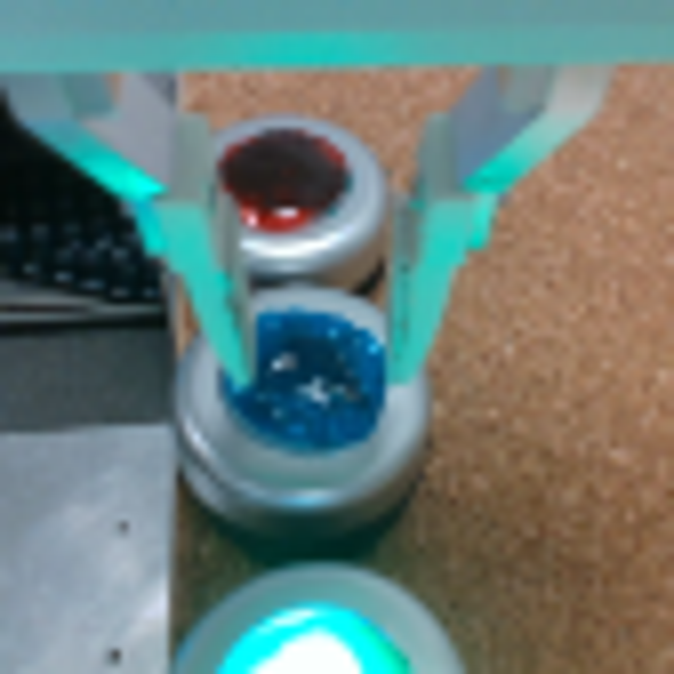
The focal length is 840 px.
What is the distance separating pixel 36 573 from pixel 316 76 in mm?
498

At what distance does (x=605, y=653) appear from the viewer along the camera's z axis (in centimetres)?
21.6

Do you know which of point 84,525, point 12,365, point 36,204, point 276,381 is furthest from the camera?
point 36,204

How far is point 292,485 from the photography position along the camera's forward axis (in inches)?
7.86

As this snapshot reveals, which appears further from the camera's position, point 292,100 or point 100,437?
point 100,437

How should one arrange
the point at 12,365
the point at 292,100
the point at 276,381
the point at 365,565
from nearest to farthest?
the point at 276,381
the point at 365,565
the point at 292,100
the point at 12,365

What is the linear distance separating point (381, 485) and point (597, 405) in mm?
89

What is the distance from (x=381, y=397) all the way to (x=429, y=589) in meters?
0.056

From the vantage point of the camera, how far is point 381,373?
0.213 meters

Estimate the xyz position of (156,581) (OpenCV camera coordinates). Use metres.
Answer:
(-0.150, 0.194, 0.676)

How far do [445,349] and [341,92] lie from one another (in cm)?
13.4

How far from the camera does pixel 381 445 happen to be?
0.207m

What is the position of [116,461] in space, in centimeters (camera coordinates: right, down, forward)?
(-19.9, 10.8, 73.9)

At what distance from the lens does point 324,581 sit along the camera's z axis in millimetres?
189

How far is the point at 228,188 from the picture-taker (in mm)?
251

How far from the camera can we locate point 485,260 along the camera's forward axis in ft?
0.966

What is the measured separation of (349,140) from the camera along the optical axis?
10.69 inches

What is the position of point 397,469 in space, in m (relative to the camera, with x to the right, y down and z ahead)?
(0.013, 0.032, 0.208)

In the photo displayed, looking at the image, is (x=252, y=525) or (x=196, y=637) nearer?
(x=196, y=637)

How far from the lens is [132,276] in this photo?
1917 mm

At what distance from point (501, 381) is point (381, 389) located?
0.222ft

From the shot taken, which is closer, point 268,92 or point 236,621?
point 236,621

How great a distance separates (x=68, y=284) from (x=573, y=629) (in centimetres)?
180.5
